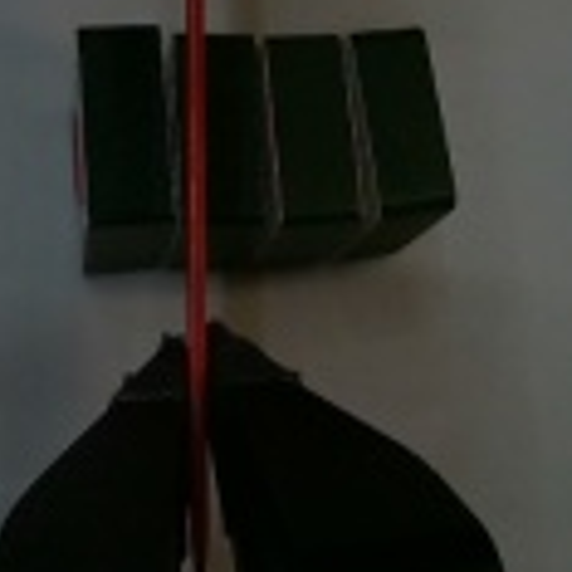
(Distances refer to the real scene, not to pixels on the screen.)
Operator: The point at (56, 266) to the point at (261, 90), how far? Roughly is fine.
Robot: approx. 7 cm
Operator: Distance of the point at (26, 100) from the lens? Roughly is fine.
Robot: approx. 20 cm
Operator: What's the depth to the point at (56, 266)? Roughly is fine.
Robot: approx. 20 cm
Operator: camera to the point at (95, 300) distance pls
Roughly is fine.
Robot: approx. 20 cm
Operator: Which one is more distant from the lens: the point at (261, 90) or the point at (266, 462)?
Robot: the point at (261, 90)
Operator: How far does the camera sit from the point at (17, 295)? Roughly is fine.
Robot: approx. 19 cm
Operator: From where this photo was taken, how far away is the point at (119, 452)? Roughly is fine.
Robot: approx. 9 cm
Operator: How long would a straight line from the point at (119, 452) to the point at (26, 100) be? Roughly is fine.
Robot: approx. 13 cm
